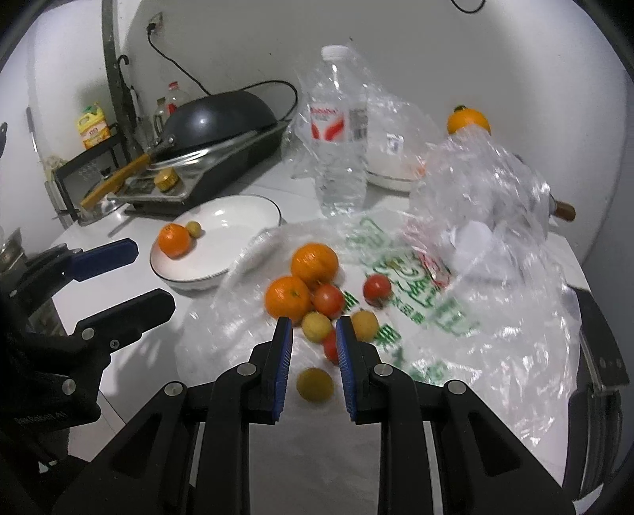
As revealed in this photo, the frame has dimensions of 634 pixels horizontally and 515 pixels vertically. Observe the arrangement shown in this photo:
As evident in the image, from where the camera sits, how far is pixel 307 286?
0.208 metres

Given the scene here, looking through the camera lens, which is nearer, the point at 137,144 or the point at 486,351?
the point at 486,351

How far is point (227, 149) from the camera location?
39.0 cm

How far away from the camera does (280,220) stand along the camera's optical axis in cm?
27.9

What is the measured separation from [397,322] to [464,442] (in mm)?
164

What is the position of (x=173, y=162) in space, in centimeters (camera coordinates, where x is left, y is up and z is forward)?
(26.8, 18.4, 38.4)

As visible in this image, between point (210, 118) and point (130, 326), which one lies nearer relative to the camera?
point (130, 326)

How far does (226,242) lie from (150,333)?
0.150 metres

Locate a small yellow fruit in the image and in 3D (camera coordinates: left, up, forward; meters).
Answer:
[194, 229], at (0.162, 0.041, 0.304)

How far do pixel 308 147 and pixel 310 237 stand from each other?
20.2 centimetres

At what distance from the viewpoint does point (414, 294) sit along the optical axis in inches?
8.69

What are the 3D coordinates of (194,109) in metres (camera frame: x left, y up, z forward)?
(0.256, 0.322, 0.406)

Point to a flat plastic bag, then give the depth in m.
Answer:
(416, 301), 0.215 m

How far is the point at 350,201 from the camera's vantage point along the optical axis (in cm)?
31.0

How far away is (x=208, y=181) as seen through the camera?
1.196 feet

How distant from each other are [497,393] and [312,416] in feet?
0.455

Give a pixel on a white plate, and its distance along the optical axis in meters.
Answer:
(238, 212), 0.339 meters

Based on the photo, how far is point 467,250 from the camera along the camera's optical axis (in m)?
0.195

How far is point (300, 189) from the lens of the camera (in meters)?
0.412

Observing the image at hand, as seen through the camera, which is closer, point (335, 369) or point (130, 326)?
point (130, 326)
